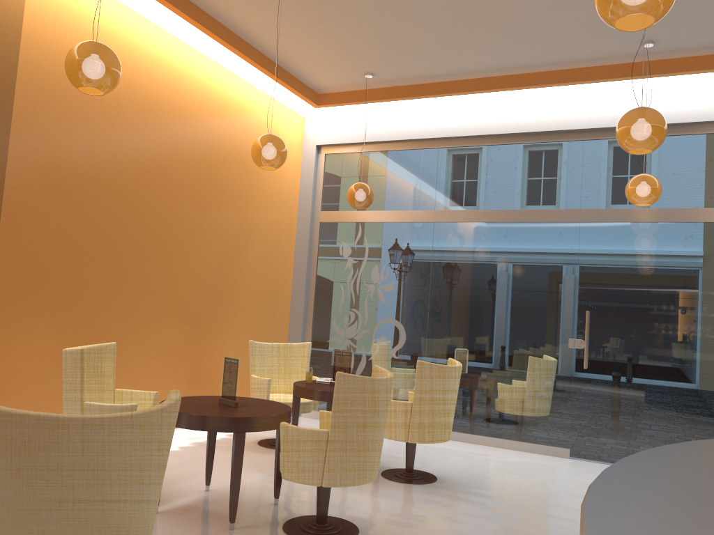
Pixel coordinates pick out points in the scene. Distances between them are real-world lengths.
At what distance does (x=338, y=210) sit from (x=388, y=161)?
0.88 meters

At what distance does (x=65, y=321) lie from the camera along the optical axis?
16.1 ft

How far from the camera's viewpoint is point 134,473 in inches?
80.5

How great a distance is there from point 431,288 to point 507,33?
9.63 ft

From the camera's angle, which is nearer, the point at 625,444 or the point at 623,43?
the point at 623,43

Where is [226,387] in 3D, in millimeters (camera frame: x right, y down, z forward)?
(-891, 819, 4213)

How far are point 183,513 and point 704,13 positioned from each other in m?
5.50

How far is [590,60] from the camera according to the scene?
6.10 metres

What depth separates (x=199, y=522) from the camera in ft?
12.6

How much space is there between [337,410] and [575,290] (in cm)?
395

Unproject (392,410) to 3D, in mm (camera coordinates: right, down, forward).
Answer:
(292, 1167, 5034)

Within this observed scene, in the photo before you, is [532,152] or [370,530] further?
[532,152]

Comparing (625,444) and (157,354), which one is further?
(625,444)

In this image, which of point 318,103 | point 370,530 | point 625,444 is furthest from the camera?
point 318,103

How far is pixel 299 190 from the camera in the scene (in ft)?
26.5

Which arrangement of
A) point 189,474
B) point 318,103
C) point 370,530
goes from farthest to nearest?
point 318,103 > point 189,474 > point 370,530

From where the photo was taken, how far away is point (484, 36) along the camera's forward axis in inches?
226

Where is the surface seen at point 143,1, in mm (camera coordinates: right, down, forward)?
(-1812, -2269, 5260)

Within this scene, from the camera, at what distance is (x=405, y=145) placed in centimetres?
759

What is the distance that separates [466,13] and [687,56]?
7.43 feet

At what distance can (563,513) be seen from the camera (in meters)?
4.54

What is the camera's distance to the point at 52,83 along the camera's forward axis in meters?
4.74

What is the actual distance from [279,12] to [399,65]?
4.95ft
